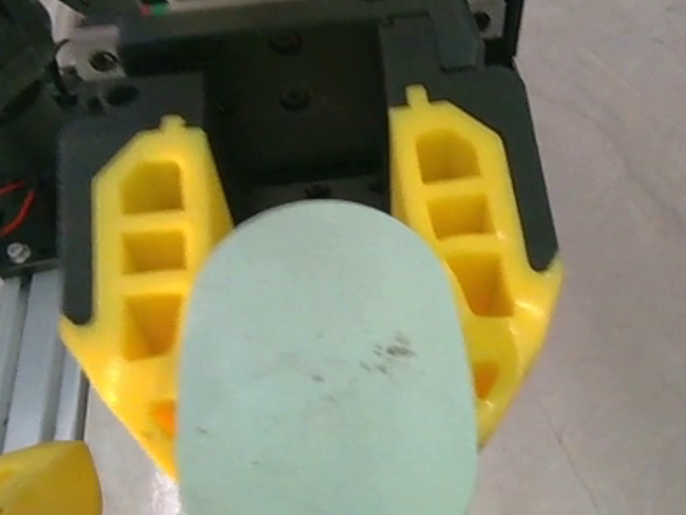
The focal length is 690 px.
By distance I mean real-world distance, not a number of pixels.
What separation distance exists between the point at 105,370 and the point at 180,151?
0.039 m

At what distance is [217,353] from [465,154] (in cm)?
5.6

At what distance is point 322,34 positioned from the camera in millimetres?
133

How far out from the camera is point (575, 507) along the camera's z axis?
333mm

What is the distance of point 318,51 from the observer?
0.137 meters

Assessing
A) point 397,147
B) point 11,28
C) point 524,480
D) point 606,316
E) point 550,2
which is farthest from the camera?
point 550,2

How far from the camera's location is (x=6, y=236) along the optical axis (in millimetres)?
470

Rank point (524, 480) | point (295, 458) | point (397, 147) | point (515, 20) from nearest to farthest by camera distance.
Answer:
point (295, 458)
point (397, 147)
point (515, 20)
point (524, 480)

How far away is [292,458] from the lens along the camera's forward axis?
8.8cm

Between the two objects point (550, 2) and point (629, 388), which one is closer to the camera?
point (629, 388)

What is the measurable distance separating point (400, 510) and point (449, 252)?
0.044 metres

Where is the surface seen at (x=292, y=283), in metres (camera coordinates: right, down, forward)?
(-0.007, 0.004, 0.100)

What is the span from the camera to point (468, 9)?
133 millimetres

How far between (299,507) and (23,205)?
0.451 metres

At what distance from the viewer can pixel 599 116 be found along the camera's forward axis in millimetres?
465

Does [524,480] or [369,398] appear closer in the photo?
[369,398]

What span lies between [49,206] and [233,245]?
1.379 ft

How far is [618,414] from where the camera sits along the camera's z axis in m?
0.353

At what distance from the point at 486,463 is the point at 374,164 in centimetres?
23.5

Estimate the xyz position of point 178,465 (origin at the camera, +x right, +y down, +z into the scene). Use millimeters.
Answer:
(-20, 26, 89)

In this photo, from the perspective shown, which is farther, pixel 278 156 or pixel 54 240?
pixel 54 240

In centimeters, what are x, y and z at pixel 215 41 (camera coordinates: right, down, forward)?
(-2.5, -4.2, 13.3)

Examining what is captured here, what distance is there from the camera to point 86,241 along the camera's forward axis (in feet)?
0.387
